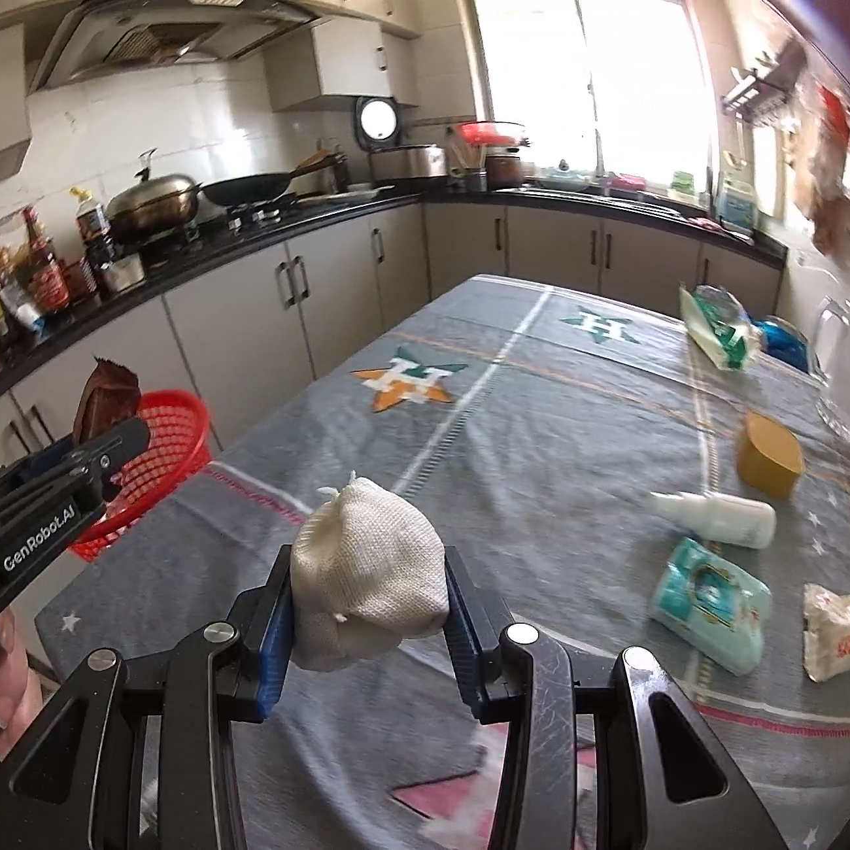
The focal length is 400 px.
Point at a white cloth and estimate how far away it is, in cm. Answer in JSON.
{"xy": [367, 567], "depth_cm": 9.4}
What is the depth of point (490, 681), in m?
0.064
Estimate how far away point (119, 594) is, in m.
0.206
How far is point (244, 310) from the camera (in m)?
0.941
